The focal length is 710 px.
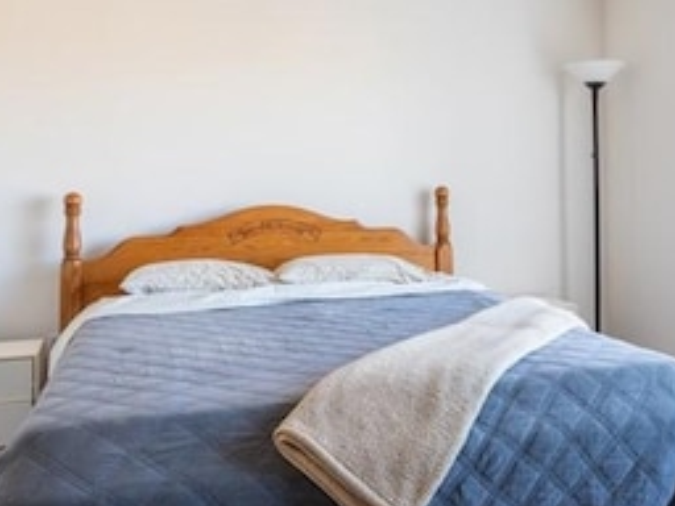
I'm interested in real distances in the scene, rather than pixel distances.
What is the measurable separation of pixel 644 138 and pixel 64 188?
314cm

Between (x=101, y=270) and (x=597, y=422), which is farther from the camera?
(x=101, y=270)

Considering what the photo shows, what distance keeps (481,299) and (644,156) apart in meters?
1.60

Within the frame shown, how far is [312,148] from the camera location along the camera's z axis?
393 centimetres

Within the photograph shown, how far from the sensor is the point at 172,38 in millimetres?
3704

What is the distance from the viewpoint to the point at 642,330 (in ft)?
13.6

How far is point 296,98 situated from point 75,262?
135 cm

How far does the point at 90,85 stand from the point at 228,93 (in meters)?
0.66

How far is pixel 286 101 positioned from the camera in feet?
12.7

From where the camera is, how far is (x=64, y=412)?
6.18ft

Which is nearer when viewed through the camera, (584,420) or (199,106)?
(584,420)

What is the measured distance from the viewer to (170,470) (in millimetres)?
1758

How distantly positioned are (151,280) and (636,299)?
2710 millimetres

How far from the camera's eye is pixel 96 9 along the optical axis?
11.8 ft

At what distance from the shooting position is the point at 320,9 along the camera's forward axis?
12.6 feet

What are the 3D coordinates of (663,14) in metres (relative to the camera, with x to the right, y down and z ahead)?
(1.85, -1.35, 3.69)

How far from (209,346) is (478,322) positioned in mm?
879

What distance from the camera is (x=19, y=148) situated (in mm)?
3626

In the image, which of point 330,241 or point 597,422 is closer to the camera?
point 597,422

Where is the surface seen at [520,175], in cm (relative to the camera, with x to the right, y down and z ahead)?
(113, -49, 425)

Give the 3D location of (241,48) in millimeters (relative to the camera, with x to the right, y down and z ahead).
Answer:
(-503, -1111, 3786)
